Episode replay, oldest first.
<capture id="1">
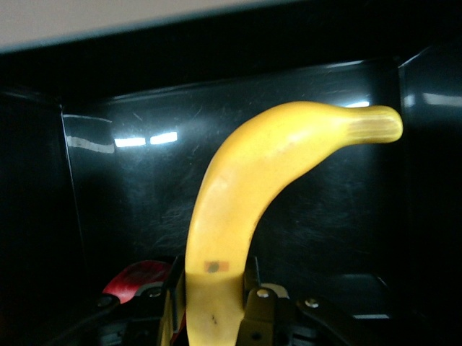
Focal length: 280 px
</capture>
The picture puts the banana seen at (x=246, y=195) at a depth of 135 millimetres.
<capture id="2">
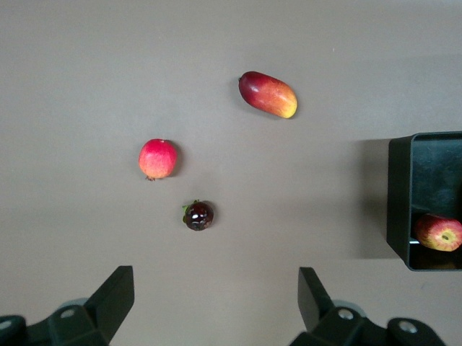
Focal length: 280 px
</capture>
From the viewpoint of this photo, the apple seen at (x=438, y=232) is 511 millimetres away.
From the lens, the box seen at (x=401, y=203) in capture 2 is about 510 millimetres away.
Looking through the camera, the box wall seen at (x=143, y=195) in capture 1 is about 257 millimetres away.
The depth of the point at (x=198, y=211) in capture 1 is 141 millimetres.
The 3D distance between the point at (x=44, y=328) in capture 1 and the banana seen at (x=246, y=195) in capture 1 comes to 92 millimetres.
